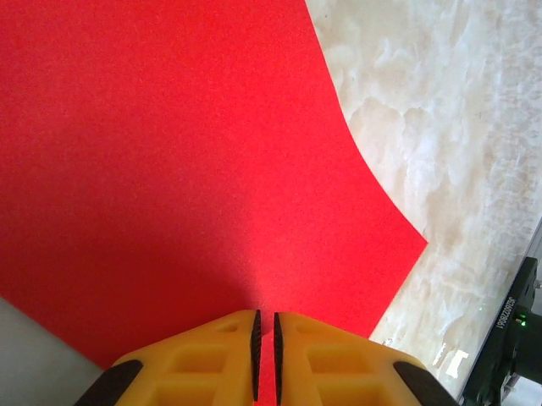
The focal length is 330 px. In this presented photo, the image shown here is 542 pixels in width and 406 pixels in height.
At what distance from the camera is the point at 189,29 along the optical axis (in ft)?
0.237

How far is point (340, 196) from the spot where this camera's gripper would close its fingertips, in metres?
0.050

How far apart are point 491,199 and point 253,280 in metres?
0.234

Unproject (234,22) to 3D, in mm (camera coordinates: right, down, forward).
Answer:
(-7, -44, 79)

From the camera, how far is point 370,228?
133mm

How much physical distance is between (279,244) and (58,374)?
61 millimetres

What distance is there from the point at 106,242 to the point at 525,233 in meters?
0.423

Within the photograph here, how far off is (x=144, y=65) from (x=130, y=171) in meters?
0.022

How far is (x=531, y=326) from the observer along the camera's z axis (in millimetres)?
315

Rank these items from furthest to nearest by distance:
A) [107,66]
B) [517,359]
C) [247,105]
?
[517,359] → [247,105] → [107,66]

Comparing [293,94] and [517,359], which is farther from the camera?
[517,359]

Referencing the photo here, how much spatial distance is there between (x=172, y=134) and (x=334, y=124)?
57 millimetres

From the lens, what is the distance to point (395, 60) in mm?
130

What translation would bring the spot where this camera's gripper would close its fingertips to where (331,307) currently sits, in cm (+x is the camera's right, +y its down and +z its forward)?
(2.4, 0.3, 2.9)

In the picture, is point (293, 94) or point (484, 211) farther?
point (484, 211)

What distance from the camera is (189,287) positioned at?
8.2 centimetres

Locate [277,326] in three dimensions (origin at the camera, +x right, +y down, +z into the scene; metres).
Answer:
(0.003, 0.032, 0.088)

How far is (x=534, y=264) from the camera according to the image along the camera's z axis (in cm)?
37.1

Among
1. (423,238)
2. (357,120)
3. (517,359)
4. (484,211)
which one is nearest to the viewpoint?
(357,120)

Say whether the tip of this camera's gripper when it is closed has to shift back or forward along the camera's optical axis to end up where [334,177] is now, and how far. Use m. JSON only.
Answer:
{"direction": "forward", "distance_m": 0.019}

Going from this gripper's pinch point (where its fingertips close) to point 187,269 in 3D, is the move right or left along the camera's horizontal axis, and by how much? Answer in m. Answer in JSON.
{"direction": "left", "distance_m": 0.020}

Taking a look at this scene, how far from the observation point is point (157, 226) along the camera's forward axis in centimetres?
7.4

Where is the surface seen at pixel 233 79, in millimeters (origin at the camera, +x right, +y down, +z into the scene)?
(-8, -31, 81)

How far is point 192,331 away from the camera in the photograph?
7.7 centimetres

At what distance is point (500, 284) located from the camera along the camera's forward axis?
0.308m

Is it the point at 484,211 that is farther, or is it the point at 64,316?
the point at 484,211

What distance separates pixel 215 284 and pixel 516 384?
37.7 cm
